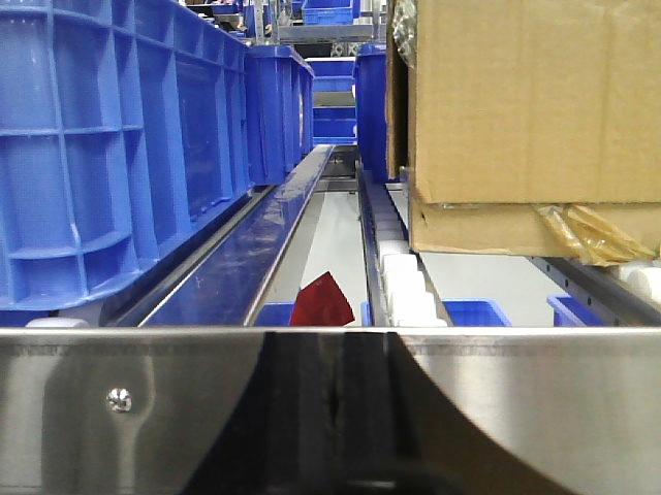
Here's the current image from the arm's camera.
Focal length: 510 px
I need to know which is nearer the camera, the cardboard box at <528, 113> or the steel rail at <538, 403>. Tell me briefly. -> The steel rail is nearer the lens.
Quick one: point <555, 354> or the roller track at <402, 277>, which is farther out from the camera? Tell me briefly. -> The roller track at <402, 277> sits farther back.
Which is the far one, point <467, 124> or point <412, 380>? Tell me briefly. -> Farther: point <467, 124>
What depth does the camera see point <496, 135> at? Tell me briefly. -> 0.309 meters, roughly.
